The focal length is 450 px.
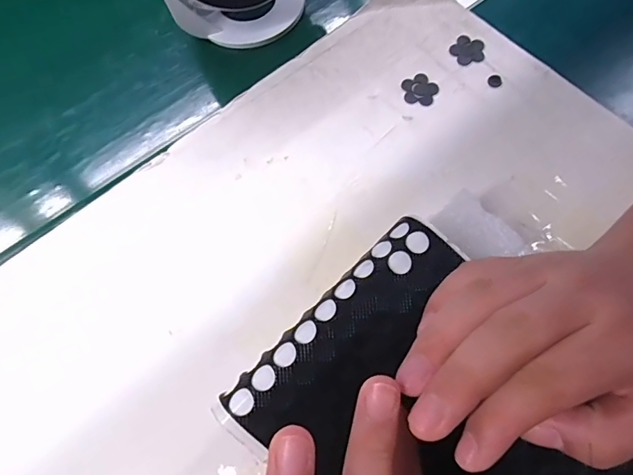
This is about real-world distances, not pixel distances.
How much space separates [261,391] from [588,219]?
222 mm

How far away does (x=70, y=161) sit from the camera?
339 millimetres

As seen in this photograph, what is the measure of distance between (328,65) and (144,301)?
209mm

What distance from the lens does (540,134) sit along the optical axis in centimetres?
29.9

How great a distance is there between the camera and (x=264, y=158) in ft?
1.036

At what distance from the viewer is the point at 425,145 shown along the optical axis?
1.001 feet

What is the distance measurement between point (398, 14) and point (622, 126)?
0.615 feet

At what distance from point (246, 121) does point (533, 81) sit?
0.693 ft

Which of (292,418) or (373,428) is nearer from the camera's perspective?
(373,428)

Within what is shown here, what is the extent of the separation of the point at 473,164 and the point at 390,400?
0.663 ft

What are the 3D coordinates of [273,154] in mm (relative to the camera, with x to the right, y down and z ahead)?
(-30, -58, 316)

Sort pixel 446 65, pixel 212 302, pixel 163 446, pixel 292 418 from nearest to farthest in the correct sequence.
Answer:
pixel 292 418 → pixel 163 446 → pixel 212 302 → pixel 446 65

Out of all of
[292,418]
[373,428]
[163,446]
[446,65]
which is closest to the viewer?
[373,428]

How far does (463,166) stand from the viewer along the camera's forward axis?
11.67 inches

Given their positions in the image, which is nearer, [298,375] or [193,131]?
[298,375]

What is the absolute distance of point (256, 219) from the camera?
30.0 centimetres

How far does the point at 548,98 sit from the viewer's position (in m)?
0.307

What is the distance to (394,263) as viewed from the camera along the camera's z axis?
20.1 centimetres

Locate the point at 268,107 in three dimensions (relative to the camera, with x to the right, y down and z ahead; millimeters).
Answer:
(-34, -94, 328)

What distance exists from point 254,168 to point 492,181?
0.530 feet

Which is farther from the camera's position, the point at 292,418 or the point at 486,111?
the point at 486,111

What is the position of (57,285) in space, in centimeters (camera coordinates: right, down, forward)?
(-16.2, 3.0, 30.5)

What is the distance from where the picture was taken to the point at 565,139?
29.4cm
